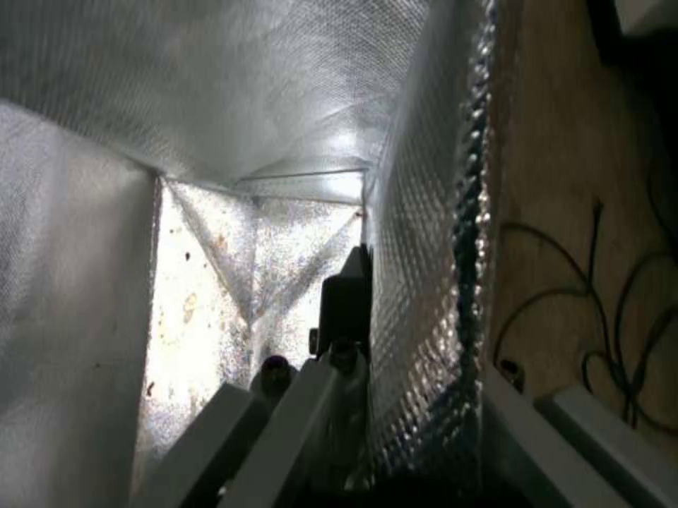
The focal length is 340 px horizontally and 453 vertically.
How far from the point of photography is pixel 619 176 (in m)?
0.726

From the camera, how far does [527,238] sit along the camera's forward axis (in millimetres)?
638

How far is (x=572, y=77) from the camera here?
747mm

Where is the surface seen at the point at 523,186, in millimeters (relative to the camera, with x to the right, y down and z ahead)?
(358, -97, 658)

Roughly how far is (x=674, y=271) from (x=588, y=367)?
0.295 m

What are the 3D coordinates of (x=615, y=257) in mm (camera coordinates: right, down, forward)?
(558, 5, 682)

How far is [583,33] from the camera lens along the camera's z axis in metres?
0.779

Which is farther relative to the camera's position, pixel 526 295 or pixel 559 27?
pixel 559 27

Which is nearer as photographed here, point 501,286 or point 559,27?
point 501,286

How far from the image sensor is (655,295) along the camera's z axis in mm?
689

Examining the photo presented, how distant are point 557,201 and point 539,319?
0.628ft

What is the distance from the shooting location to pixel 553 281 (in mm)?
635

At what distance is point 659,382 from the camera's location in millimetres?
653

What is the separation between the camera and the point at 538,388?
58.2cm

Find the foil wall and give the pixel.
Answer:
(417, 211)

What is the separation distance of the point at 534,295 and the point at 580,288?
0.111 metres

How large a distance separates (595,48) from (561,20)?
9.5cm
